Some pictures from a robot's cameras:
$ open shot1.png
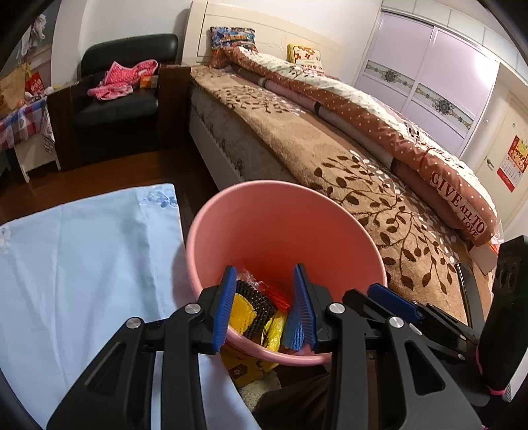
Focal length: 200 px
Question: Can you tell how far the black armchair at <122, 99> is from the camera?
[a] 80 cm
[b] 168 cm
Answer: a

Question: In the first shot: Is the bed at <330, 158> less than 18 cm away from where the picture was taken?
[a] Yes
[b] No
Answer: b

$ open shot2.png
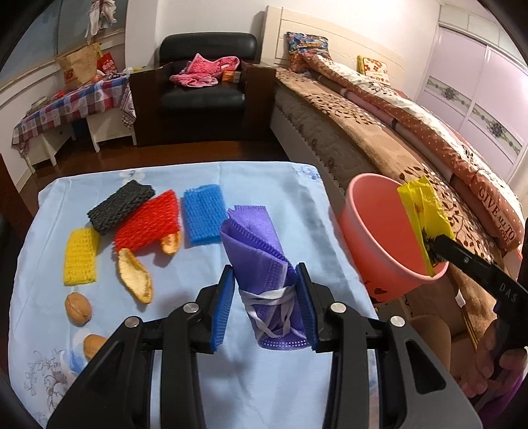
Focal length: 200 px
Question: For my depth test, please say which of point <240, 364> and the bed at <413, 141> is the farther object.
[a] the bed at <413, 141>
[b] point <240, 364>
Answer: a

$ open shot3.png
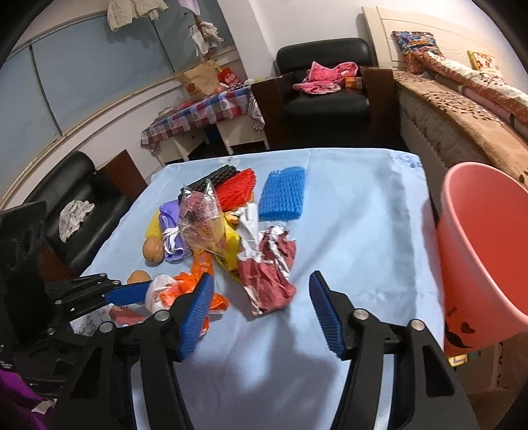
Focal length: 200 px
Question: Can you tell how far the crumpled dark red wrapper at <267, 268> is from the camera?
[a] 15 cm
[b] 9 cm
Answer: a

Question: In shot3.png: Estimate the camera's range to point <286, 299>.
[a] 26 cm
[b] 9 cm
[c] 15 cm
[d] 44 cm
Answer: c

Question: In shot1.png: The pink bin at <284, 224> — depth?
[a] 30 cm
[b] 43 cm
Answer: a

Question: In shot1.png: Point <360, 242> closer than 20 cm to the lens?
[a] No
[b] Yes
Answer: a

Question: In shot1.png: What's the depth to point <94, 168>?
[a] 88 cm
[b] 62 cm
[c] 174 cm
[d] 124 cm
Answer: a

